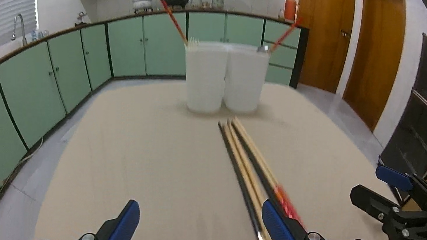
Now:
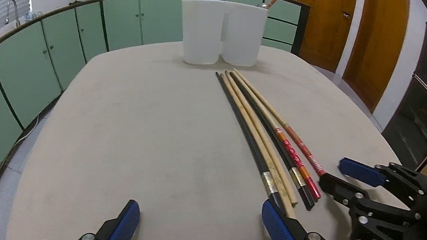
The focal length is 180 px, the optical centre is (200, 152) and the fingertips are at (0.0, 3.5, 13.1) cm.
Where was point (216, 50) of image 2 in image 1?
[219, 98]
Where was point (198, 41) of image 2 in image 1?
[201, 90]
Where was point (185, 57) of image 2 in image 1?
[189, 102]
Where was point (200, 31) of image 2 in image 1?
[203, 80]
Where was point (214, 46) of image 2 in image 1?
[217, 94]
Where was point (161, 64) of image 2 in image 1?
[165, 111]
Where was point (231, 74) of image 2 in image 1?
[233, 125]
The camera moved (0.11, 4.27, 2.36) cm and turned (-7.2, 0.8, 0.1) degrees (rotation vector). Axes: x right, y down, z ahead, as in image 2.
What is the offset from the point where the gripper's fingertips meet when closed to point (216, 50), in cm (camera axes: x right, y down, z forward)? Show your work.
Same point in image 1: (219, 98)
Lens distortion: too large to triangulate
Depth by eye ≈ 28.2 cm
Right of the camera ≈ 2.9 cm
Down from the camera ≈ -18.0 cm
Offset = (right, down, depth) − fingertips = (2.9, -18.0, 28.2) − (0.0, 3.5, 13.1) = (2.9, -21.5, 15.1) cm
Between the fingers? no
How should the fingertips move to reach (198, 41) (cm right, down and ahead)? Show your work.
Same point in image 1: (201, 90)
Lens distortion: too large to triangulate
Depth by eye ≈ 26.2 cm
Right of the camera ≈ -0.3 cm
Down from the camera ≈ -18.6 cm
Offset = (right, down, depth) − fingertips = (-0.3, -18.6, 26.2) − (0.0, 3.5, 13.1) = (-0.3, -22.1, 13.1) cm
Between the fingers? no
